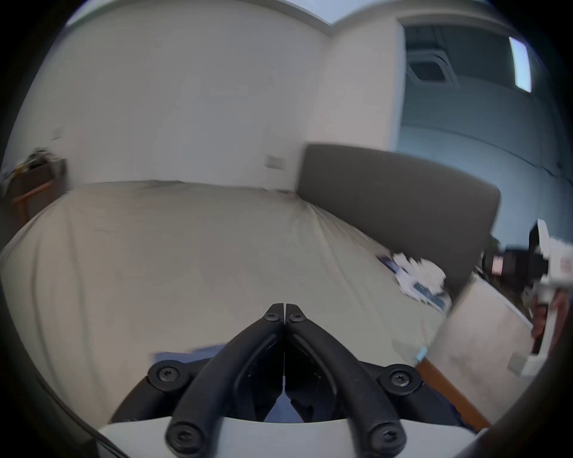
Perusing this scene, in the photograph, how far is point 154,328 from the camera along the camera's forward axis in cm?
20.2

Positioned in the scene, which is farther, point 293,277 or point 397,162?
point 397,162

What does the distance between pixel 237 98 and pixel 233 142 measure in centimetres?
37.6

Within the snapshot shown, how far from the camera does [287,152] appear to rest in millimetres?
1448

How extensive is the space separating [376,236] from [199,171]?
1.331m

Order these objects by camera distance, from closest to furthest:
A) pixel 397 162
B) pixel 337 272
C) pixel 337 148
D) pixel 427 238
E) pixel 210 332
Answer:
pixel 210 332 < pixel 337 272 < pixel 427 238 < pixel 397 162 < pixel 337 148

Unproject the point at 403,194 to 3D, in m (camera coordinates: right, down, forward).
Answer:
(0.582, -0.178, 0.704)

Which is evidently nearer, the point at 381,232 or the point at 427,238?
the point at 427,238

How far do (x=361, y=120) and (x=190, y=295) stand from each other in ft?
4.329

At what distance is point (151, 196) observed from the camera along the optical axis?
736mm

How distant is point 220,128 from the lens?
43.46 inches

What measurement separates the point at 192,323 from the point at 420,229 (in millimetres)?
900

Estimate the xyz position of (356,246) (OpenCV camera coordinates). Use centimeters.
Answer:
(32.2, 7.8, 74.2)

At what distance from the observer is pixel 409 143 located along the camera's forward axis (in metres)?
4.028

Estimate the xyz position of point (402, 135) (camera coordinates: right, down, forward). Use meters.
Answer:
(3.792, -3.109, 4.181)

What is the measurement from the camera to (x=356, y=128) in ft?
3.291

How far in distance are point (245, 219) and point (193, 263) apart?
0.374 meters

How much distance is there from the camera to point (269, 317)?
87mm

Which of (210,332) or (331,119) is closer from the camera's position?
(210,332)

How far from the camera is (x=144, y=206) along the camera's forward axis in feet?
1.982

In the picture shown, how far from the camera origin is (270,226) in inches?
28.69

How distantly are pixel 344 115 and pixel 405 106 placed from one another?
547.8 cm

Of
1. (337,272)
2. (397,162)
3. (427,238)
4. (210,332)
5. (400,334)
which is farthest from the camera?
(397,162)
